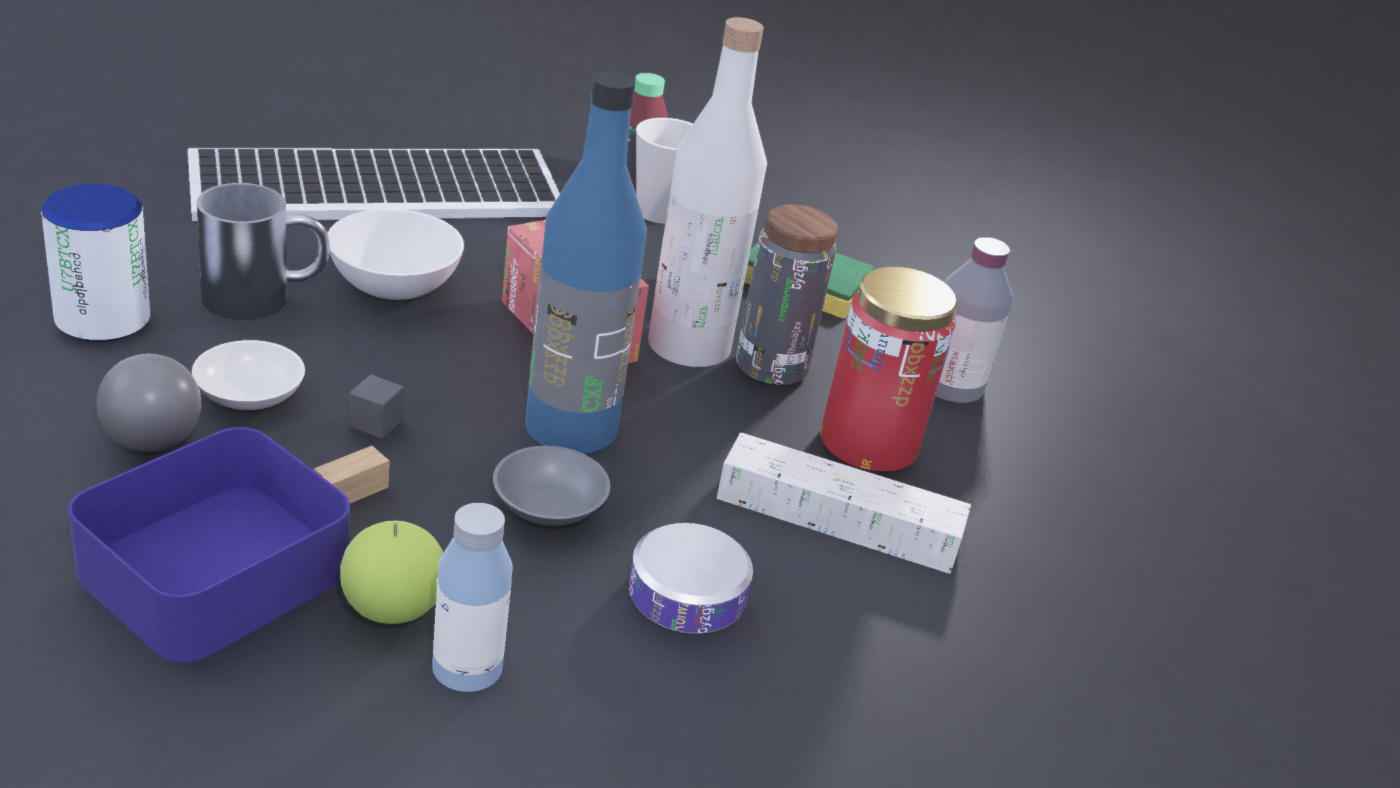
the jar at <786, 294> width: 6.4cm.
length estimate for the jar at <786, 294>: 15.9cm.
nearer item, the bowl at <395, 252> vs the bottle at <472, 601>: The bottle.
